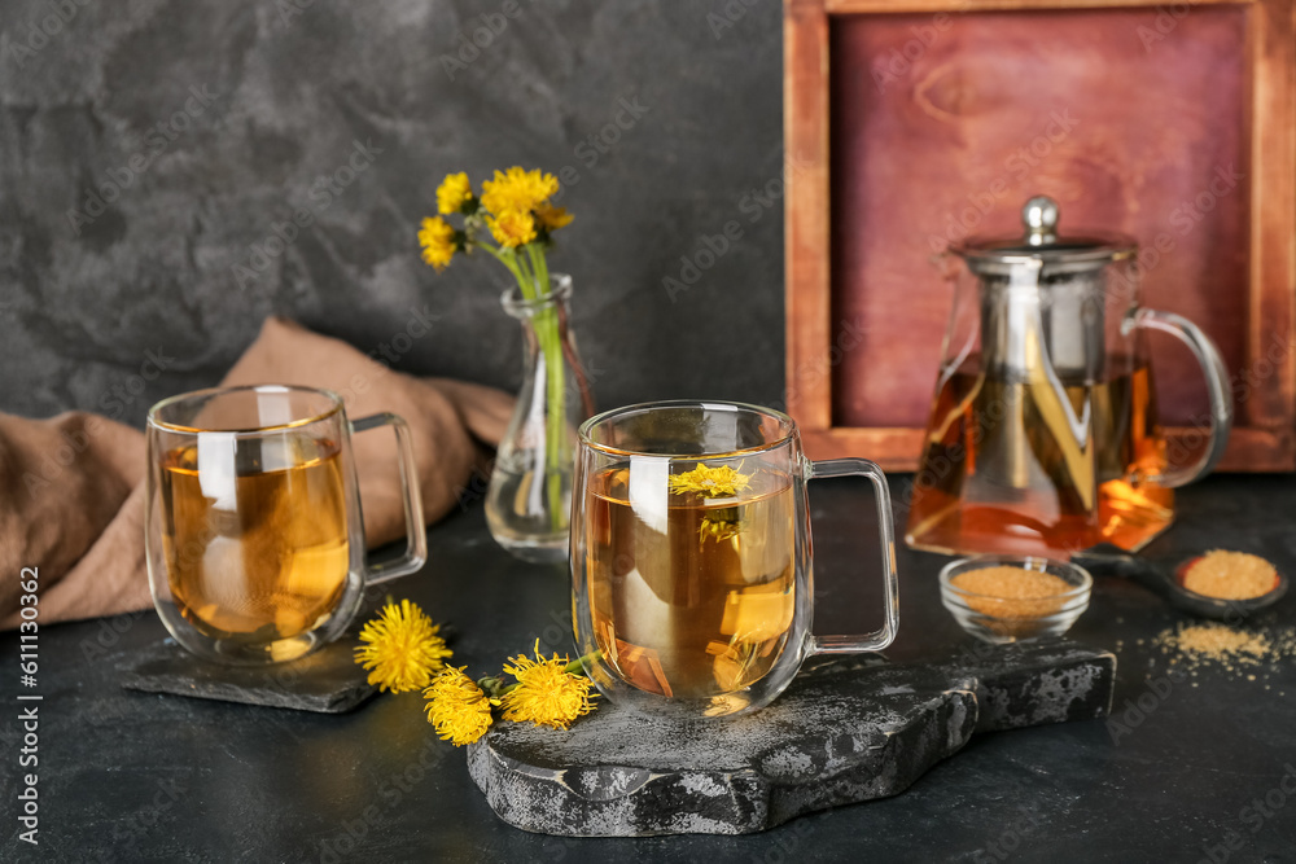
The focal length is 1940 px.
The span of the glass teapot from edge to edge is 163 mm.
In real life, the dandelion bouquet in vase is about 189 mm long.
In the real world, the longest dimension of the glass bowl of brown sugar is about 63 mm.
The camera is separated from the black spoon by 862 mm.
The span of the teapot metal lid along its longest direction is 87 mm.
